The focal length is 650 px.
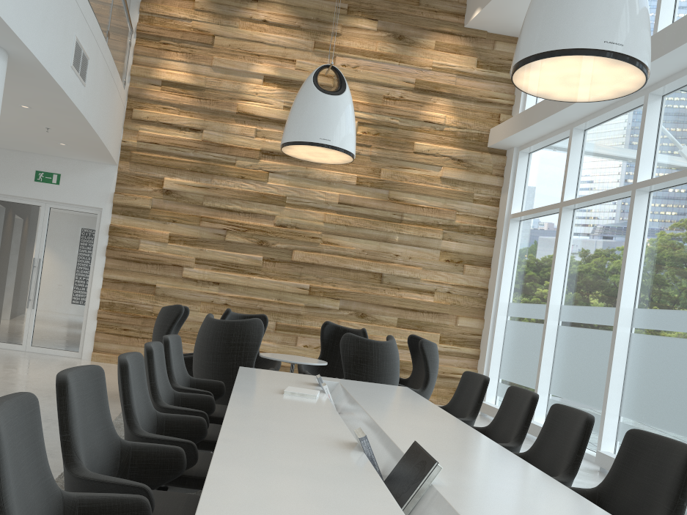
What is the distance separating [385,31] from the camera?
10.8 m

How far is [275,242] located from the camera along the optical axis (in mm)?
10402

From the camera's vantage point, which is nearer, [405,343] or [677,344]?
[677,344]

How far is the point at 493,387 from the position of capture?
10289 mm

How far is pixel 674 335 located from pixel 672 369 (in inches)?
13.8

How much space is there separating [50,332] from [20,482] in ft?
30.0

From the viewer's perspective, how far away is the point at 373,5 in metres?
10.8

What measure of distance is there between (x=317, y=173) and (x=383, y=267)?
1832 mm

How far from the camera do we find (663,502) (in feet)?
9.25

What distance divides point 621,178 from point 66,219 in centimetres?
808

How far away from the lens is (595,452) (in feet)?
24.7

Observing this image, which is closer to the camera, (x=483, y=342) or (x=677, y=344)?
(x=677, y=344)

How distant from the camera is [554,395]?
8642mm

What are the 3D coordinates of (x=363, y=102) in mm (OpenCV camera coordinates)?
(316, -2476, 10665)

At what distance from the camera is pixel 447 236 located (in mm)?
10681

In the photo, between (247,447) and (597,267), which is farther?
(597,267)

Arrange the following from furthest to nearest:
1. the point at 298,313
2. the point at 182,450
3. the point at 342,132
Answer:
the point at 298,313 → the point at 342,132 → the point at 182,450

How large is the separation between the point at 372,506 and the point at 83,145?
8235 millimetres

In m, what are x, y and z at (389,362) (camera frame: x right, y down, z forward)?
(0.45, 1.01, 6.24)

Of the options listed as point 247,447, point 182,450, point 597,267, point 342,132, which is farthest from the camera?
point 597,267

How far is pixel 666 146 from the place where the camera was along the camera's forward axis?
727 cm

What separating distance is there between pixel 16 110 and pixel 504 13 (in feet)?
23.2

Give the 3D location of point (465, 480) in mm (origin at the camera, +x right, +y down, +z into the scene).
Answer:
(498, 908, 2592)
